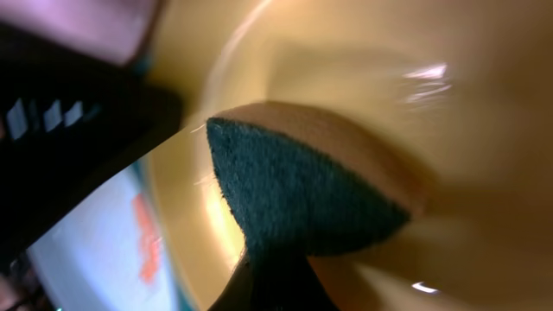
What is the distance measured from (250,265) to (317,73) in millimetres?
56

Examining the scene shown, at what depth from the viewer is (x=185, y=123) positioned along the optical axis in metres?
0.117

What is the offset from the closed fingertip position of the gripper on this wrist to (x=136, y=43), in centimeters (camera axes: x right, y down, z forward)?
(-5.6, -8.0, 2.0)

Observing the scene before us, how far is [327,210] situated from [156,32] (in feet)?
0.301

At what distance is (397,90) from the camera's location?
6.9cm

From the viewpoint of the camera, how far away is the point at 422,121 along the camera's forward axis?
68 millimetres

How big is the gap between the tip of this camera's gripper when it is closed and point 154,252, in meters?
0.099

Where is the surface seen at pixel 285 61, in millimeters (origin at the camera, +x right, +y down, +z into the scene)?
(3, -27, 83)

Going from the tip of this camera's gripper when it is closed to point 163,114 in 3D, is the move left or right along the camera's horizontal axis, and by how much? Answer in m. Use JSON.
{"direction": "left", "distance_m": 0.035}

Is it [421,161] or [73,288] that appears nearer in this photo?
[421,161]

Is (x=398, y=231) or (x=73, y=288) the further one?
(x=73, y=288)

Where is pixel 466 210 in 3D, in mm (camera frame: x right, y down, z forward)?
(47, 14, 67)

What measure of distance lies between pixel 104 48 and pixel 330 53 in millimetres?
107

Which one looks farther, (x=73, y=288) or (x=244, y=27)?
(x=73, y=288)

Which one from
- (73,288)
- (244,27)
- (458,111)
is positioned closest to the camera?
(458,111)

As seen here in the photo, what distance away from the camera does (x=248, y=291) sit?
6.2cm

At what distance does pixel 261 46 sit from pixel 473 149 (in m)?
0.063

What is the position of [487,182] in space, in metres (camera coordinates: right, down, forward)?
(0.049, 0.006, 0.063)

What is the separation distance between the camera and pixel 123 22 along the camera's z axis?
115mm

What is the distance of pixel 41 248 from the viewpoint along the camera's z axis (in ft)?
0.801

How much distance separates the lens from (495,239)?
66 mm

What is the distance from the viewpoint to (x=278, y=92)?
0.087 m

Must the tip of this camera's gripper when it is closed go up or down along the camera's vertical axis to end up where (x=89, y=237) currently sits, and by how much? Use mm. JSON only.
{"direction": "down", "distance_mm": 27}

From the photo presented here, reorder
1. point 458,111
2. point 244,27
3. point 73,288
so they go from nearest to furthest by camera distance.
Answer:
point 458,111 < point 244,27 < point 73,288

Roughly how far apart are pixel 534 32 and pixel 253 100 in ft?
0.228

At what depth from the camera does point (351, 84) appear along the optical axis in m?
0.075

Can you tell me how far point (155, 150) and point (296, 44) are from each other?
0.280 ft
